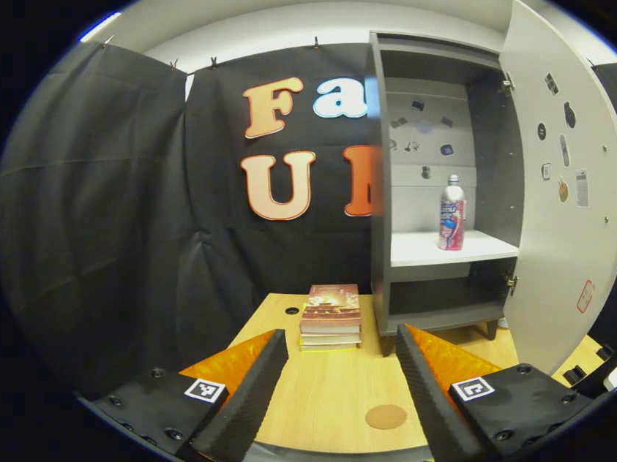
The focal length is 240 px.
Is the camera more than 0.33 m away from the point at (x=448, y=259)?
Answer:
yes
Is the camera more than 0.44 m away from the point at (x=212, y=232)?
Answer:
yes
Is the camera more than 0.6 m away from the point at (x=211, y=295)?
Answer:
yes
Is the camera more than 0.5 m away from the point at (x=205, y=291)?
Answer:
yes
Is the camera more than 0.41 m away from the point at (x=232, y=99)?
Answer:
yes
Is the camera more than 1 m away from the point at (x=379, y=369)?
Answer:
no
